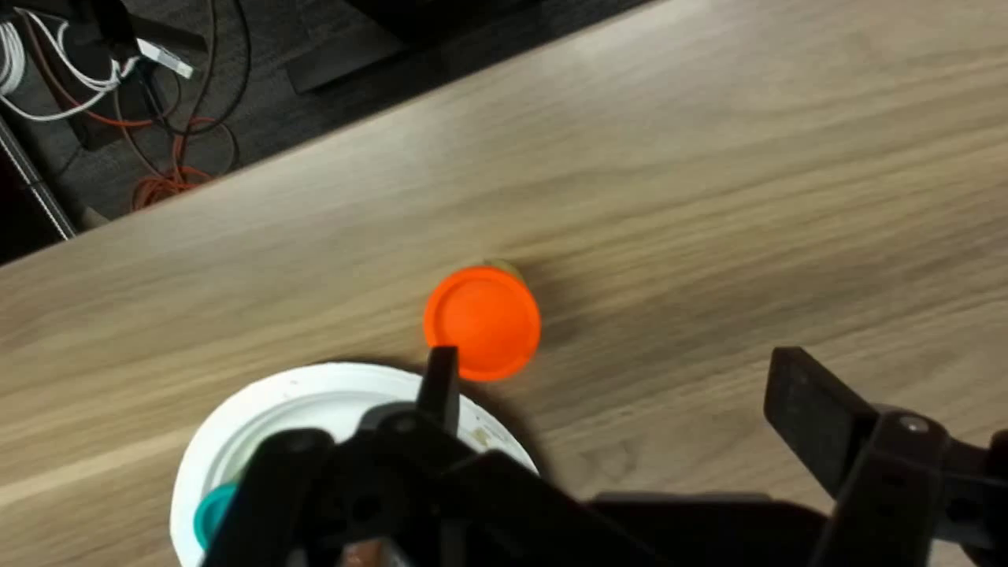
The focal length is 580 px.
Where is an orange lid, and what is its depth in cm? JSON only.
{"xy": [481, 316], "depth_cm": 25.3}
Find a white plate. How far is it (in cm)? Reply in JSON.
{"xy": [320, 396], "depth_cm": 30.8}
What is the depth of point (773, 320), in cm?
29.7
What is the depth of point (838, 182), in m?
0.278
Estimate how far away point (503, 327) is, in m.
0.253
